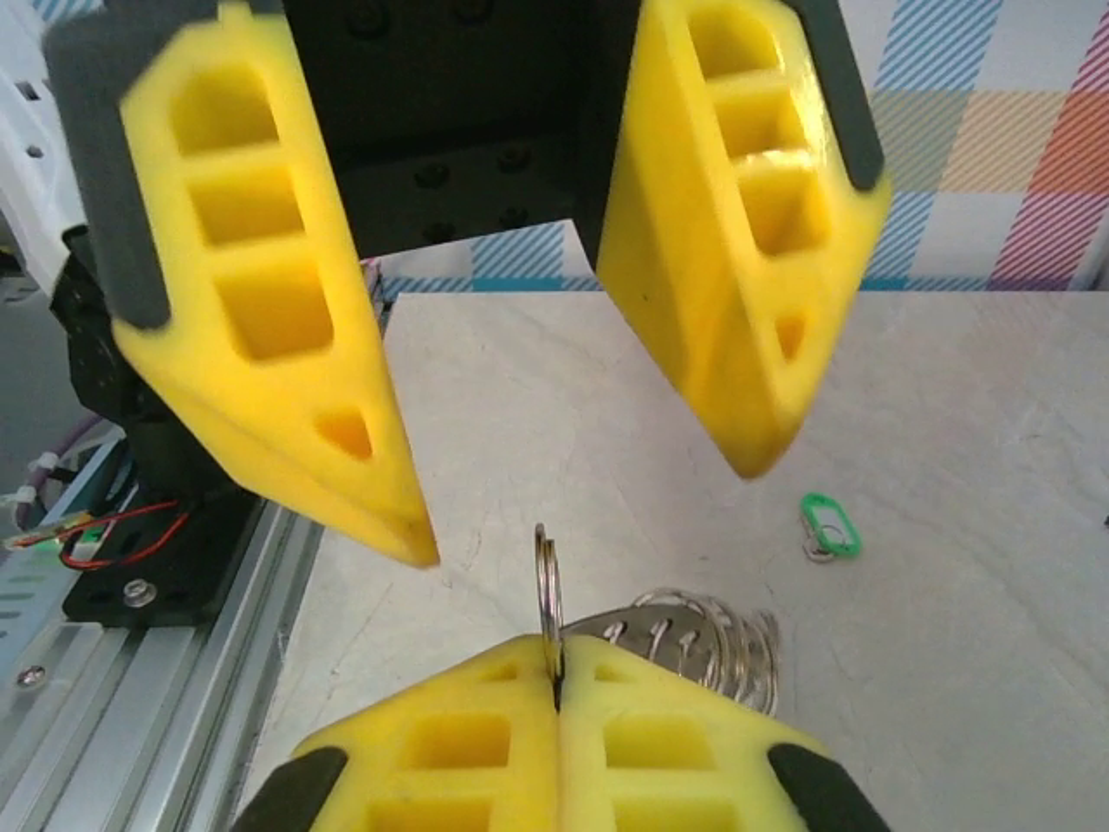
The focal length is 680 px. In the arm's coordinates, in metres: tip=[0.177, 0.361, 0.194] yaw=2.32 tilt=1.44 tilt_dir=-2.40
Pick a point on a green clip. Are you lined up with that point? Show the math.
Green clip: at (834, 536)
Going straight down, the gripper lands: below the picture
Offset right in the picture ≈ 0.158 m
Offset up in the picture ≈ 0.210 m
Picture right, in the arm's axes = (cos(yaw), sin(yaw)) = (cos(2.32), sin(2.32)) = (-0.681, 0.732)
Picture up, in the arm's axes = (-sin(yaw), cos(yaw)) = (-0.732, -0.681)
Move = offset right × picture right + offset up × picture up = 0.158 × (-0.681, 0.732) + 0.210 × (-0.732, -0.681) = (-0.261, -0.027) m
Target = tip + move = (0.177, 0.361) + (-0.261, -0.027) = (-0.084, 0.334) m
Length of the move = √((-0.261)² + (-0.027)²) = 0.262 m
Lined up (within 0.02 m)? 0.262 ≥ 0.02, so no
